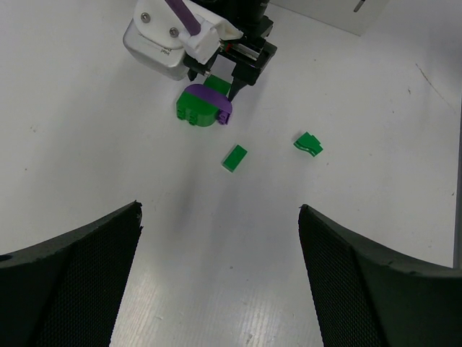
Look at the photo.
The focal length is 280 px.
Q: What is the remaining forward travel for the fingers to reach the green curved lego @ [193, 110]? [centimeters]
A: Something like 18.9 centimeters.
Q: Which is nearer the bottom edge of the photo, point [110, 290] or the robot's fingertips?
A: Point [110, 290] is nearer the bottom of the photo than the robot's fingertips.
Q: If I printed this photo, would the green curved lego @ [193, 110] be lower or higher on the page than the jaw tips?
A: The green curved lego @ [193, 110] is higher in the photo.
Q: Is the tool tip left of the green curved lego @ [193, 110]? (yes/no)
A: no
